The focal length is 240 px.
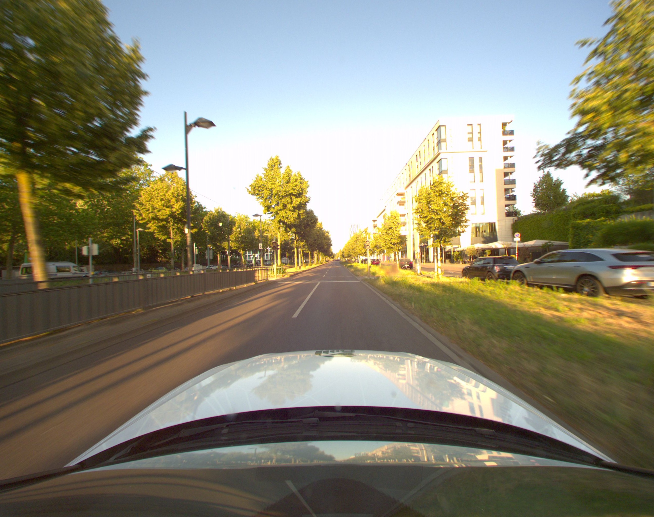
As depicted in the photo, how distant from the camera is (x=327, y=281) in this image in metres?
17.1

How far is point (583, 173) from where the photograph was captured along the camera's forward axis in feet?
17.5

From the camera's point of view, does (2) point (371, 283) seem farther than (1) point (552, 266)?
Yes

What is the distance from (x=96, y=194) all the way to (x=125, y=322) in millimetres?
2994

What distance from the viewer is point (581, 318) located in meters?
4.76

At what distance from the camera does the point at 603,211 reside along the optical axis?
2340 centimetres

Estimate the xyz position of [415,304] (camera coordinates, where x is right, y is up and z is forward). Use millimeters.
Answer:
(2506, -1404, 7324)

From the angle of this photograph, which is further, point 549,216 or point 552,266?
point 549,216

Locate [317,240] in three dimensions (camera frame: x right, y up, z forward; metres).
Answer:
(-3.17, 3.46, 53.09)

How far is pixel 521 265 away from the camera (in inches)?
421

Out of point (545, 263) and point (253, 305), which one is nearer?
point (253, 305)

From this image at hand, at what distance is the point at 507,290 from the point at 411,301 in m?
4.22

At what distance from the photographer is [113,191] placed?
563 cm

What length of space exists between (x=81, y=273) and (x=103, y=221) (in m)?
7.63

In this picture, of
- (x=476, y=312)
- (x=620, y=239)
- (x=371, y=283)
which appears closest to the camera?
(x=476, y=312)

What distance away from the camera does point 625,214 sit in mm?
21706

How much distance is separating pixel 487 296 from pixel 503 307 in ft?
5.60

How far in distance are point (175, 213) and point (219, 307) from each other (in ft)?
65.2

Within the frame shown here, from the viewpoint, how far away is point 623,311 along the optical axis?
5478 mm

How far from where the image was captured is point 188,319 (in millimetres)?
6573

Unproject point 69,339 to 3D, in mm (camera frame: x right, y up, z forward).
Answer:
(-4641, -1436, 4327)

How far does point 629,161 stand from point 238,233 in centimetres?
4457

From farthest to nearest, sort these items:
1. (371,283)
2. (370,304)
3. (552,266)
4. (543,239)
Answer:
(543,239), (371,283), (552,266), (370,304)
